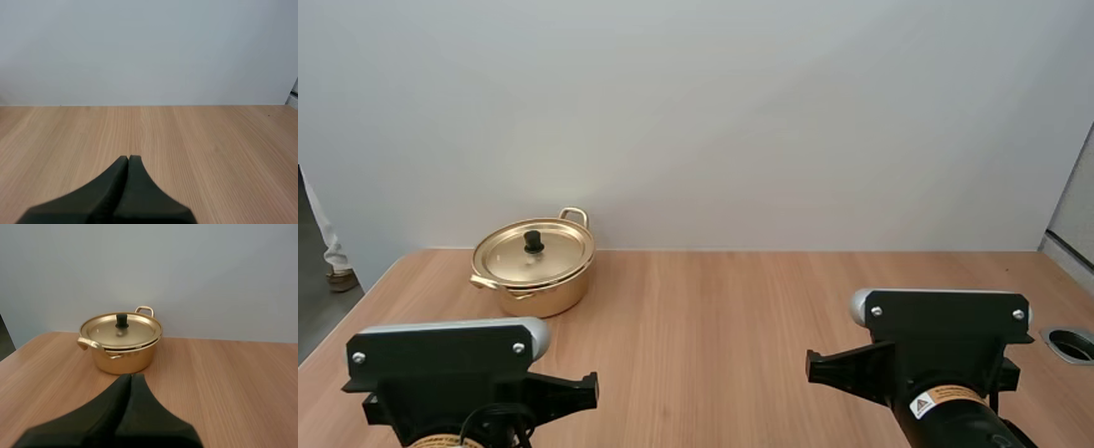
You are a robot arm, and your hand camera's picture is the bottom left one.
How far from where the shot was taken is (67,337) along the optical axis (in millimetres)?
495

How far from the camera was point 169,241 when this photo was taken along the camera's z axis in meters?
0.395

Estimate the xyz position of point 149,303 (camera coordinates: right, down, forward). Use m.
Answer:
(-0.008, -0.082, 0.468)

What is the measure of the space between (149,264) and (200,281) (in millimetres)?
130

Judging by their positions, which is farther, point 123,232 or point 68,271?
point 68,271

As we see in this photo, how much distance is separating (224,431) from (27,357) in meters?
0.422

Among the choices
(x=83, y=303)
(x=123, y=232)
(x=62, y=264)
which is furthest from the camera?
(x=83, y=303)

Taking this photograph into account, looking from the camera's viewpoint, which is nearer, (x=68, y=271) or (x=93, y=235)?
(x=93, y=235)

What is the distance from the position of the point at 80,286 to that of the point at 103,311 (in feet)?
0.281

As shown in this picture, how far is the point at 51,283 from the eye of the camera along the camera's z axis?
1.513ft

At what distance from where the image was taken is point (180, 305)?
0.465 meters

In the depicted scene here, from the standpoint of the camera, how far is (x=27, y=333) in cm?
53.9

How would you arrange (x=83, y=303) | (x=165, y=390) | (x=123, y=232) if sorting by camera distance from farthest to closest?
(x=83, y=303)
(x=123, y=232)
(x=165, y=390)

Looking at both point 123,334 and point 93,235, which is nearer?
point 123,334

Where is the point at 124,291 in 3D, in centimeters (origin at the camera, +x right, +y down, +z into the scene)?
(-7.0, -11.1, 45.7)

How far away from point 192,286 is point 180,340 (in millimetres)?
144

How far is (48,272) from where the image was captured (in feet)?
1.466

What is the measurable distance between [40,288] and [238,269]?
1.620 feet

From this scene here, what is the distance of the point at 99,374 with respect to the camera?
0.356m

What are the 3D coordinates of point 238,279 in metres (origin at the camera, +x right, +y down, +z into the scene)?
(0.203, -0.132, 0.423)

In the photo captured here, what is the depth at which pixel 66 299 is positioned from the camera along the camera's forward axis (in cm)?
47.9

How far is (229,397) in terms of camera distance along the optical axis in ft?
1.011

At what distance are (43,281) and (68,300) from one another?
76 mm
